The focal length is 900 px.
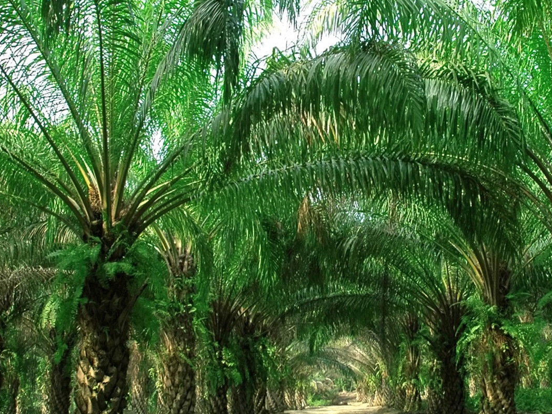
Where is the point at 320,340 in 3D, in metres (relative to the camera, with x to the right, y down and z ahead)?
(1.60, 4.76, 32.04)

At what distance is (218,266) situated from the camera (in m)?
19.2

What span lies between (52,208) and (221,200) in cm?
283

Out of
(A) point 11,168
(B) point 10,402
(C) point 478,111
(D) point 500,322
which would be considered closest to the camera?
(C) point 478,111

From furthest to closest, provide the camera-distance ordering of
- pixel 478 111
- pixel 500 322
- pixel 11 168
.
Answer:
pixel 500 322, pixel 11 168, pixel 478 111

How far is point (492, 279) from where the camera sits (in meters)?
17.1

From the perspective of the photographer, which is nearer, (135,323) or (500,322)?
(135,323)

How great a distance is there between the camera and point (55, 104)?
1150cm

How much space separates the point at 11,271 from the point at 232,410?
9.92m

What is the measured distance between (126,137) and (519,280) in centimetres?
1032

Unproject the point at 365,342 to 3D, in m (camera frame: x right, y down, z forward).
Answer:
(4.40, 6.64, 43.87)

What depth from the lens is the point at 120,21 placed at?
10.9m

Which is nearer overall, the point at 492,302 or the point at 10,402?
the point at 492,302

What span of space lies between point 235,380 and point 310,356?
27557 mm

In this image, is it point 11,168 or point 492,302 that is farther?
point 492,302

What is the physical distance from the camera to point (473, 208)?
11481 mm

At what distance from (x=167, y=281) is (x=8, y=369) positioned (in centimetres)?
1086

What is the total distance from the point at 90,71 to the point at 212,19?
2099mm

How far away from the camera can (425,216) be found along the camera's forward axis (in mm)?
16539

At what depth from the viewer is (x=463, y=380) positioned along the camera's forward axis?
2248 centimetres

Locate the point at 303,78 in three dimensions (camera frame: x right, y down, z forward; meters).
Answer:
(0.32, -1.45, 10.17)

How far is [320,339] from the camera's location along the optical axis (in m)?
32.0

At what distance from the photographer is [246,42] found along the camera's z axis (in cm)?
1413
